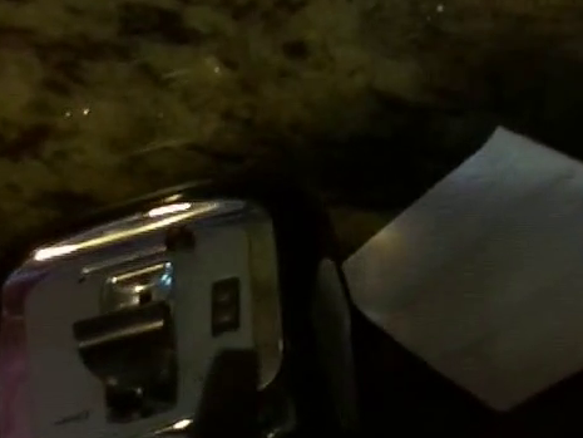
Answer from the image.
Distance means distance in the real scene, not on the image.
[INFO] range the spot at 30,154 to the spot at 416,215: 0.201 m
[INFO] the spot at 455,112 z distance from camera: 0.478 m
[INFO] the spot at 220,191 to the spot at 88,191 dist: 0.074 m
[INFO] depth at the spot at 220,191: 0.446 m
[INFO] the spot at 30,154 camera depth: 0.459 m
